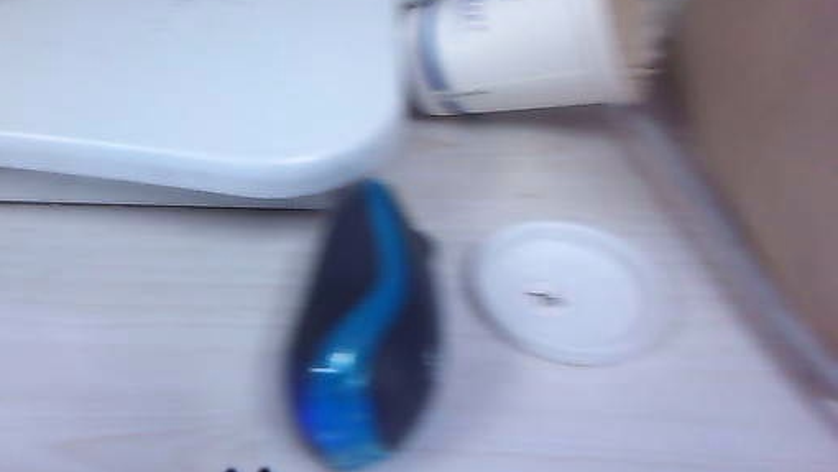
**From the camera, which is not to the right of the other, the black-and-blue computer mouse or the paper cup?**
the black-and-blue computer mouse

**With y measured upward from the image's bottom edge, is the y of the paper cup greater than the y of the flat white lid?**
yes

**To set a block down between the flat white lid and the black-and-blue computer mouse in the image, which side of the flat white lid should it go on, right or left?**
left

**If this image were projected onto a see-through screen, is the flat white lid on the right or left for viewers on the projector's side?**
right

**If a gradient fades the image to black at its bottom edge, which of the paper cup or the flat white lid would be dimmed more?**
the flat white lid

